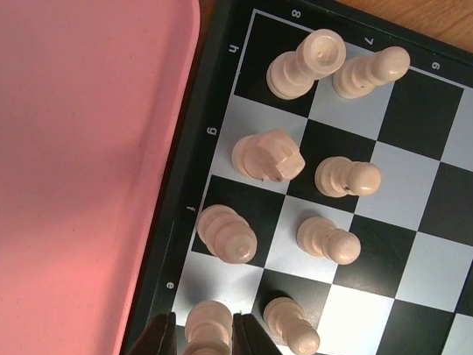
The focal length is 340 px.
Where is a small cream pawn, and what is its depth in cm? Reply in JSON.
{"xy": [320, 237], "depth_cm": 12.8}
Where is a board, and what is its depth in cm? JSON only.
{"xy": [397, 315], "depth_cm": 15.3}
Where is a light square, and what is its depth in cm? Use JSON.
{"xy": [355, 315], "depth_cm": 15.0}
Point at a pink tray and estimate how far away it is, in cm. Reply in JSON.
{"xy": [54, 95], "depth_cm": 13.6}
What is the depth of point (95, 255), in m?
0.15
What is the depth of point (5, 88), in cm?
13.3
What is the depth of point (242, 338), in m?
0.08
